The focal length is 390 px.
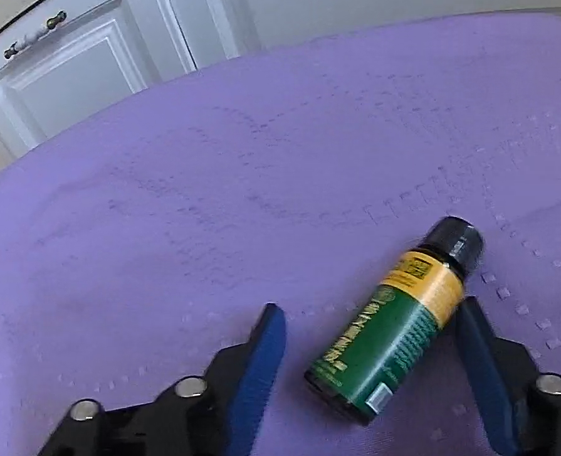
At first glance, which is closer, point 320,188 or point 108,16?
point 320,188

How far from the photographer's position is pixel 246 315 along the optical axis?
136mm

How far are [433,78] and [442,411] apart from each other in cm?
17.2

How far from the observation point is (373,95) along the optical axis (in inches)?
7.60

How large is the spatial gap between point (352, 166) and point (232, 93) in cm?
10.6

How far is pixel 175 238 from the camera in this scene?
0.171 meters

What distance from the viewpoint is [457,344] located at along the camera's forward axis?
100 mm

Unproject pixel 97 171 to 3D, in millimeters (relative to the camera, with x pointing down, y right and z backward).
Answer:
(-34, -120, -227)

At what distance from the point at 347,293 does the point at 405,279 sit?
29mm

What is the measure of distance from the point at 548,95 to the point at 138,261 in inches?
8.77

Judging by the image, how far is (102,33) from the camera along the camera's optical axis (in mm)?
442

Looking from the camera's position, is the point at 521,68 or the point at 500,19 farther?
the point at 500,19

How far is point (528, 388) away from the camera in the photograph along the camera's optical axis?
65 mm

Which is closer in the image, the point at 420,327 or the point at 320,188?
the point at 420,327

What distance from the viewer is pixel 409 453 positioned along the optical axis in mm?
92

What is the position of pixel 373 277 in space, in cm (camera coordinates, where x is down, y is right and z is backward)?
(1.7, 3.2, -13.0)

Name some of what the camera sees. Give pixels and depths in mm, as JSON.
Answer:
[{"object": "purple cloth", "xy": [145, 234], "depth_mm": 178}]

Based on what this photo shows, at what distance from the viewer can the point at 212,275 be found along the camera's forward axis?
0.498 ft
